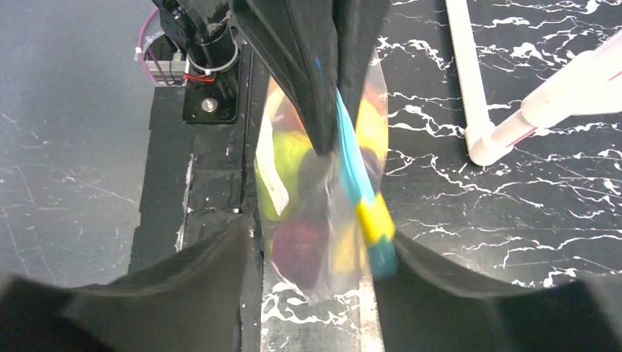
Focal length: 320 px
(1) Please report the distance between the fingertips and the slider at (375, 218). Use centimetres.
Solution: The slider at (375, 218) is 4.9 cm away.
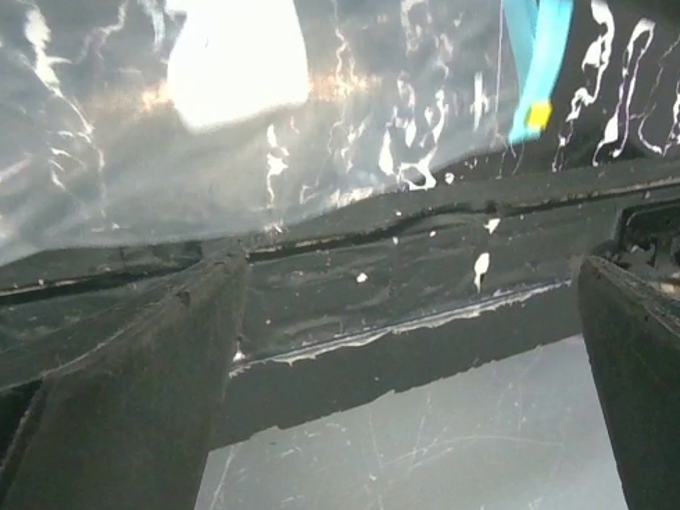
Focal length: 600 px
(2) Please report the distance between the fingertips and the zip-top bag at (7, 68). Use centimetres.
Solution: The zip-top bag at (7, 68) is 19.6 cm away.
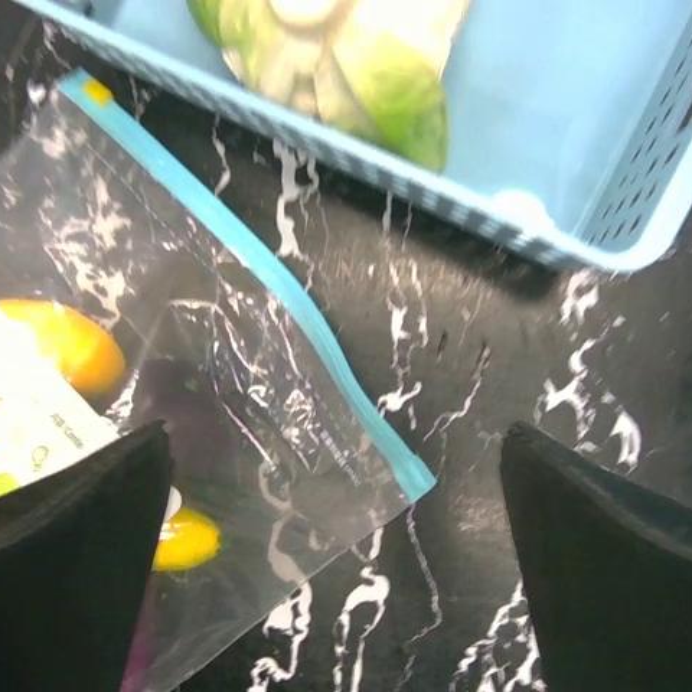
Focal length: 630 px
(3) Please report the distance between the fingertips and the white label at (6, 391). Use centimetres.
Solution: The white label at (6, 391) is 16.8 cm away.
